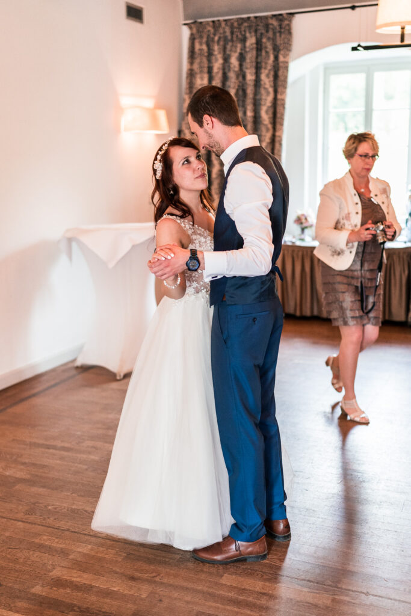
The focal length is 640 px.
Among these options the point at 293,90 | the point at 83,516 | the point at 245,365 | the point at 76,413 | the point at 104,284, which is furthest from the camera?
the point at 293,90

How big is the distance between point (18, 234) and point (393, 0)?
2790 millimetres

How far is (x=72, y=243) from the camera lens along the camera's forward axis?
492 centimetres

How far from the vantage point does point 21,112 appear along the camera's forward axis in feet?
14.6

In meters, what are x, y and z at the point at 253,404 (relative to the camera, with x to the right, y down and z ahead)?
(0.16, 0.33, 2.21)

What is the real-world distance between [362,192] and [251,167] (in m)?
1.80

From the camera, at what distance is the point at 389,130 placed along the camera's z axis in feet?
23.5

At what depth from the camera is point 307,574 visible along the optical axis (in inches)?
87.4

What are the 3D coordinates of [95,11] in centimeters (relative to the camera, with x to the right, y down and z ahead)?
(-90, -244, 529)

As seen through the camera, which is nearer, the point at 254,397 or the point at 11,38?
the point at 254,397

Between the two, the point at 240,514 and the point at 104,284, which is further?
the point at 104,284

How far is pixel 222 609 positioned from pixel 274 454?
0.59m

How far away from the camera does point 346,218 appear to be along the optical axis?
11.8 feet

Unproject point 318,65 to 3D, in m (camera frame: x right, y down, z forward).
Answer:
(1.26, -2.71, 7.18)

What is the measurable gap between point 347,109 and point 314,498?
18.2 ft

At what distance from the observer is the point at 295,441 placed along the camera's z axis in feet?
11.2

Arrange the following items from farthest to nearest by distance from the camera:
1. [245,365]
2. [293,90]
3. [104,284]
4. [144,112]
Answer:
1. [293,90]
2. [144,112]
3. [104,284]
4. [245,365]

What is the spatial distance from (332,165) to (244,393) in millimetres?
5766

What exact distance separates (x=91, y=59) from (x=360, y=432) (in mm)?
3699

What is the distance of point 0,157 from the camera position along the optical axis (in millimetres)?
4297

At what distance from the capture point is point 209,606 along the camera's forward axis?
6.70 feet

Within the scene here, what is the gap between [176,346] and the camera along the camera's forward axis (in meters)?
2.32

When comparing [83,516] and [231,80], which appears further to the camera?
[231,80]
